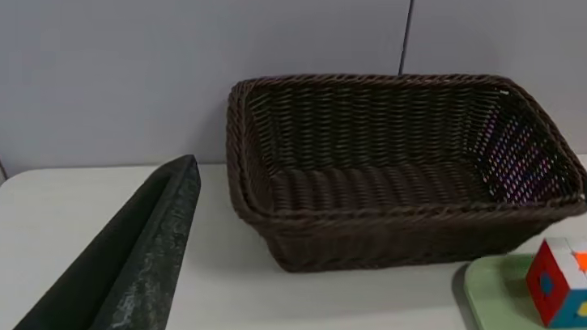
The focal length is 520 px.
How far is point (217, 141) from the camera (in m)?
0.553
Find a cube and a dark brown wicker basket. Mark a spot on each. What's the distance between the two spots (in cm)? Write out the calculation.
Cube: at (576, 289), depth: about 40.2 cm
Dark brown wicker basket: at (400, 169), depth: about 56.5 cm
Gap in the image plane: about 15.6 cm
Depth gap = 56.5 - 40.2 = 16.3 cm
Straight-line distance = sqrt(gap in the image plane^2 + depth gap^2) = sqrt(15.6^2 + 16.3^2) = 22.6 cm
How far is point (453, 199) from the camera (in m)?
0.533
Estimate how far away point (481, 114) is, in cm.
55.6
